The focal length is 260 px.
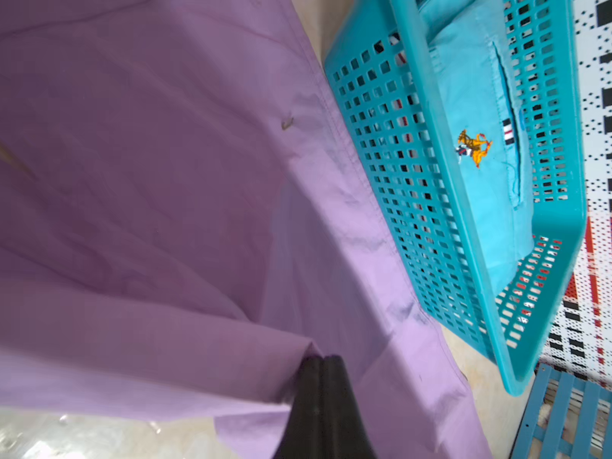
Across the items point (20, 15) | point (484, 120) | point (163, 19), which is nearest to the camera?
point (20, 15)

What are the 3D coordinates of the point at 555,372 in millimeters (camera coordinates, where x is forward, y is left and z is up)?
(540, -552, -296)

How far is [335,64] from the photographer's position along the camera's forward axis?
0.626ft

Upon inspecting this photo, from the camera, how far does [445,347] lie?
33.8 cm

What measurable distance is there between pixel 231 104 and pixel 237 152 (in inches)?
1.15

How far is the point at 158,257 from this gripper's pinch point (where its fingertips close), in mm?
117

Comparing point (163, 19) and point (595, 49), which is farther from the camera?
point (595, 49)

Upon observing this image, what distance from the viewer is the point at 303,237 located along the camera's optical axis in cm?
21.1

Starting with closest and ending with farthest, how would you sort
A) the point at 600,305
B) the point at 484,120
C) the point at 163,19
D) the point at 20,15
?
the point at 20,15 < the point at 163,19 < the point at 484,120 < the point at 600,305

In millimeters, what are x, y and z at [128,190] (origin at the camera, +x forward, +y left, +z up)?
(149, 98, 20)

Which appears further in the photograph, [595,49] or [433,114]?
[595,49]

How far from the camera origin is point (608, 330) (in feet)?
1.379

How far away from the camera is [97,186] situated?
0.467 ft

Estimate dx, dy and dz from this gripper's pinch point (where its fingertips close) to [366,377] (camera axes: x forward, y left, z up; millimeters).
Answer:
(164, -56, -91)

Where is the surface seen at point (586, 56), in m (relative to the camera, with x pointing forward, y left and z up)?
(0.245, -0.288, 0.166)

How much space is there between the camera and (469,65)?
173mm

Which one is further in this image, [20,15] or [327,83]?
[327,83]

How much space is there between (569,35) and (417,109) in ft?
0.786

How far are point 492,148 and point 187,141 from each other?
0.730 ft

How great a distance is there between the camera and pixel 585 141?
11.36 inches

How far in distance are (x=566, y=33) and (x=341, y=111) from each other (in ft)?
0.785

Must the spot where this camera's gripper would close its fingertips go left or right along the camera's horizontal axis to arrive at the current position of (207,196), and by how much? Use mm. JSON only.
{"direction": "left", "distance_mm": 69}

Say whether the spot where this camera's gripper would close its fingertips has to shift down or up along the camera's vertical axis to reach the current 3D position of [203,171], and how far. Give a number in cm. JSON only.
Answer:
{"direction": "up", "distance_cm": 8.5}

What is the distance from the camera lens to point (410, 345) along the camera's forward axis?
29.6cm

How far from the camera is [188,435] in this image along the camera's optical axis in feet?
0.576

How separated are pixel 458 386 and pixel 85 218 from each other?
0.457 m
